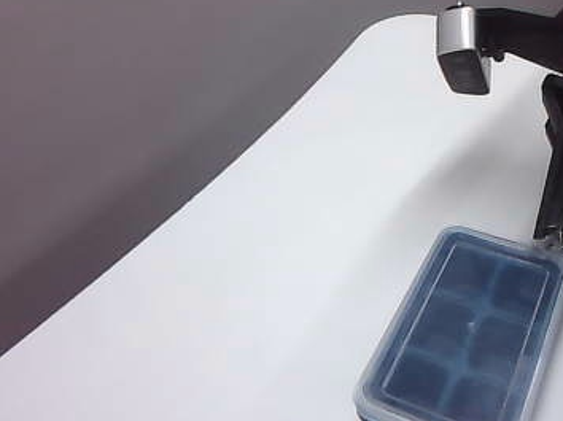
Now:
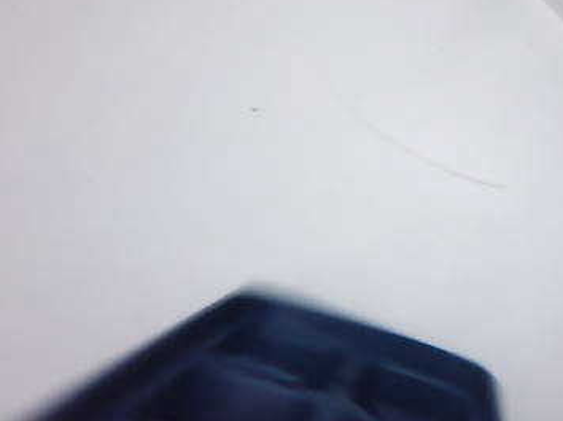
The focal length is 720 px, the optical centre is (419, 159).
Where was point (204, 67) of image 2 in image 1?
[240, 414]
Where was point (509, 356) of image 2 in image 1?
out of view
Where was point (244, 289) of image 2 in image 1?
out of view
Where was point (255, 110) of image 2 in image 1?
out of view
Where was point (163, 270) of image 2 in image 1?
out of view
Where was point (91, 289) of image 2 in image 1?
out of view
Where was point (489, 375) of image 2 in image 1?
out of view
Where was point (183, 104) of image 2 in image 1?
out of view
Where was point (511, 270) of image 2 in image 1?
out of view
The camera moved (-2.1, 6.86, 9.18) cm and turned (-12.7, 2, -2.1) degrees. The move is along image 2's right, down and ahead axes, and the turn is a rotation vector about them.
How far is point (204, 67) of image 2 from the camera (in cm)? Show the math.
Same point in image 1: (240, 414)
Lens distortion: small
With the camera's turn undone = (240, 414) rotated by (12.7, -2, 2.1) degrees = (217, 240)
Disparity in y = 240 − 67 = 173 px
Pixels from centre = 240 − 159 = 81 px
Depth = (focal length × move down − pixels from centre × move ahead) / disparity = (720 × 6.86 − 81 × 9.18) / 173 = (4939.2 − 743.58) / 173 = 4195.62 / 173 = 24.3 cm
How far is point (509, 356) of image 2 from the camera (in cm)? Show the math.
Same point in image 1: out of view, so can't triangulate
Depth ≈ 18.2 cm
